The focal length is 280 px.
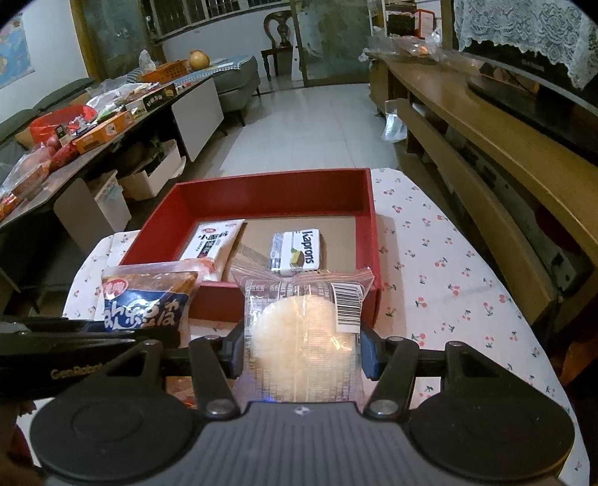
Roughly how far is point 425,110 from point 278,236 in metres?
0.524

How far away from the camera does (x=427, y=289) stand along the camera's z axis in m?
0.283

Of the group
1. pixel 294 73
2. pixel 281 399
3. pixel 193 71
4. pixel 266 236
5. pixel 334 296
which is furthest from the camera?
pixel 294 73

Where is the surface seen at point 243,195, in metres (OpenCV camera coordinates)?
(-0.082, -0.094, 0.386)

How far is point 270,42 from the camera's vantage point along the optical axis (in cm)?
266.9

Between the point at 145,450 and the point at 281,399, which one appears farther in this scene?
the point at 281,399

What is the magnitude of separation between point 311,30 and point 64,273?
8.636ft

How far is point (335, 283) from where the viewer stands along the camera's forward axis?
0.135 meters

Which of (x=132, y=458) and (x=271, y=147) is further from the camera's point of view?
(x=271, y=147)

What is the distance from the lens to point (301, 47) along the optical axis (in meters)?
2.040

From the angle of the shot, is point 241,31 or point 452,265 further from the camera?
point 241,31

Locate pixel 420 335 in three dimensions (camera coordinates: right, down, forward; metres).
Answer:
(0.117, 0.073, 0.250)

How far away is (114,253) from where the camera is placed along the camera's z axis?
1.309 ft

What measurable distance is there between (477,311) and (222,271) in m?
0.299

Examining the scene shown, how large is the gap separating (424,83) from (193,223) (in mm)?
585

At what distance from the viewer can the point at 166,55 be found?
2681mm

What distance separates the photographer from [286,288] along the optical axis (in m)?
0.132

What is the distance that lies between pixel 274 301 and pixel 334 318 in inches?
1.11

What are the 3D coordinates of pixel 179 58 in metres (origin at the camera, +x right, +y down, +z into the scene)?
(-1.633, -2.711, 2.732)

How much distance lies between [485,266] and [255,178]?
12.66 inches

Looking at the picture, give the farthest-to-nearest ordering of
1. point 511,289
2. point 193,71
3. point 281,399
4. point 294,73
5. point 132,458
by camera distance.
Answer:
point 294,73, point 193,71, point 511,289, point 281,399, point 132,458

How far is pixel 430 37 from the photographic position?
64.8 cm

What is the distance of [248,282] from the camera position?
134mm
